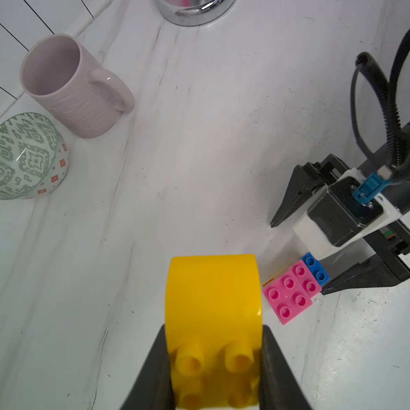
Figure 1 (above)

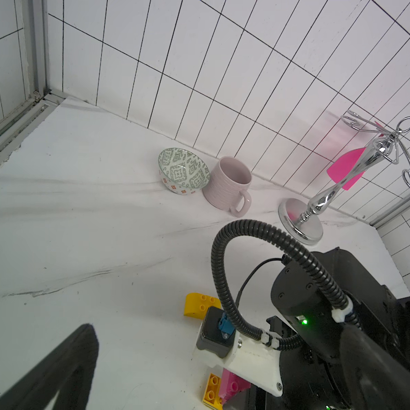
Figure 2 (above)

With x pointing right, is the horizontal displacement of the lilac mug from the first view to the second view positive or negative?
Positive.
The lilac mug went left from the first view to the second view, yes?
No.
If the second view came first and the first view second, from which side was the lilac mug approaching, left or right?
Right.
